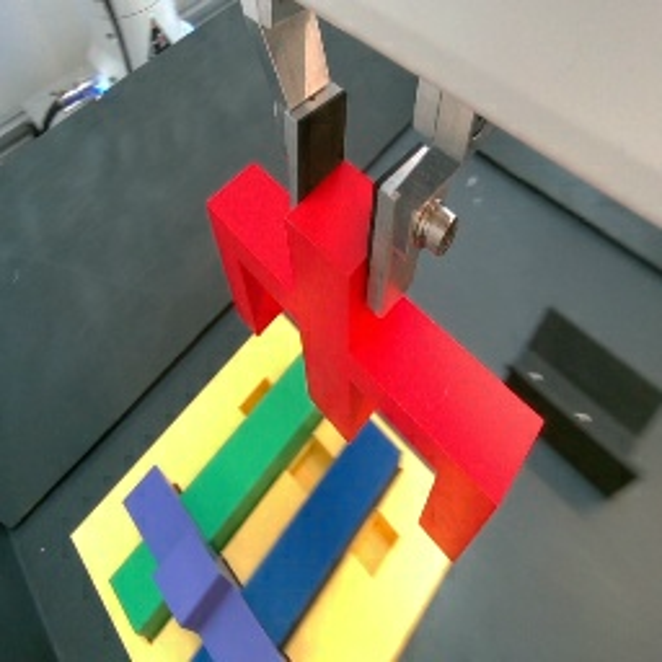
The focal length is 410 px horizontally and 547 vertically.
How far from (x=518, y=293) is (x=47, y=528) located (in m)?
0.53

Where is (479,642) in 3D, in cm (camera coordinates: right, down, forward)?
(12.7, 18.8, 32.6)

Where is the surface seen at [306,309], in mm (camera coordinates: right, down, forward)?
(-7, -8, 173)

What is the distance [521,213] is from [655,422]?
0.23m

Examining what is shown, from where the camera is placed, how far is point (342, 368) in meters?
0.18

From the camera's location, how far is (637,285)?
465 millimetres

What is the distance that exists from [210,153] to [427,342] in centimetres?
37.4

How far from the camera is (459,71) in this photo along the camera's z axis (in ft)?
0.22

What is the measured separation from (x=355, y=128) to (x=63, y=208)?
360mm

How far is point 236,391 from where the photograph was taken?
1.227 feet

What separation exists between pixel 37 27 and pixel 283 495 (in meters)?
0.74

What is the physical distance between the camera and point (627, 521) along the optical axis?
359 mm

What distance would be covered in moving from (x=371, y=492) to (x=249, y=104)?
0.36 m

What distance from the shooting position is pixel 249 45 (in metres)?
0.47

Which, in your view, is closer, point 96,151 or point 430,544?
point 430,544

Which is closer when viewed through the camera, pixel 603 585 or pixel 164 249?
pixel 603 585

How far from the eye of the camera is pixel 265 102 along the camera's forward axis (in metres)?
0.49

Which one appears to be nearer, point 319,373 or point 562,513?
point 319,373

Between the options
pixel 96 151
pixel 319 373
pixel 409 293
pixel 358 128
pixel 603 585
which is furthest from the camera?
pixel 358 128

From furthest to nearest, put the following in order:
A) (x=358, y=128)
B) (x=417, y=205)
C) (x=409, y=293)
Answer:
(x=358, y=128) > (x=409, y=293) > (x=417, y=205)

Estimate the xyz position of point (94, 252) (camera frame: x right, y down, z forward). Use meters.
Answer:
(-0.229, -0.061, 0.403)

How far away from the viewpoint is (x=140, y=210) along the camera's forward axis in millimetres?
423

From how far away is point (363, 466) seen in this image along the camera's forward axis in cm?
31.2
